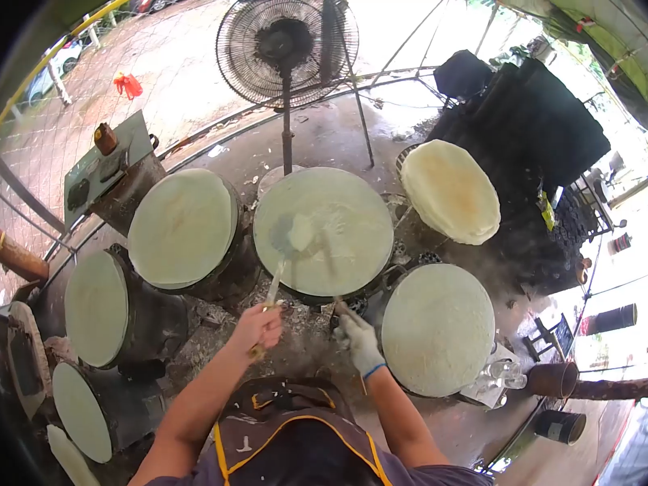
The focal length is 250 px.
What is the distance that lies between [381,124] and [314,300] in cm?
197.8

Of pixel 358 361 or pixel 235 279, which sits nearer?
pixel 358 361

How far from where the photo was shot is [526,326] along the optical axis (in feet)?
4.959

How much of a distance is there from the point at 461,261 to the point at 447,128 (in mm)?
968

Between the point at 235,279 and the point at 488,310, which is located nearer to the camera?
the point at 488,310

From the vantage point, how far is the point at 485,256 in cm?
154.5

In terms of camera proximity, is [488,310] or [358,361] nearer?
[358,361]

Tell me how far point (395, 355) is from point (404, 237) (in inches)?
21.75

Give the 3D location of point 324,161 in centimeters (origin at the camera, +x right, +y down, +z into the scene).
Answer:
(-0.3, -62.7, 185.7)

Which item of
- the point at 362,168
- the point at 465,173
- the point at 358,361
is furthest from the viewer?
the point at 362,168

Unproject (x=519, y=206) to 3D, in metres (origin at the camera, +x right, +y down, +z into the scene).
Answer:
(1.251, -0.245, 1.222)

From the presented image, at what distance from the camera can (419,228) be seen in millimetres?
928

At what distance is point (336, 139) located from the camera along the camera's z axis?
1941mm

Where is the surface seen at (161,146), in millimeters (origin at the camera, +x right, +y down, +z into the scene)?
(-1533, -897, 1834)

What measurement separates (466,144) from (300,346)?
1600mm

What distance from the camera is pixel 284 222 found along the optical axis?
589 millimetres

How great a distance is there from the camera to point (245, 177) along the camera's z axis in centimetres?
167.9

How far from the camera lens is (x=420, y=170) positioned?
28.85 inches

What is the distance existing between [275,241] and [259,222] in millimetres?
129

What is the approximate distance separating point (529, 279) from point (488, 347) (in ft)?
4.362

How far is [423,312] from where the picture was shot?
0.611m

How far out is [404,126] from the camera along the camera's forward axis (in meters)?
2.095

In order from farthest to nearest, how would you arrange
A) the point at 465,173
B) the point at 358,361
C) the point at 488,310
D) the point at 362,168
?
the point at 362,168
the point at 465,173
the point at 488,310
the point at 358,361
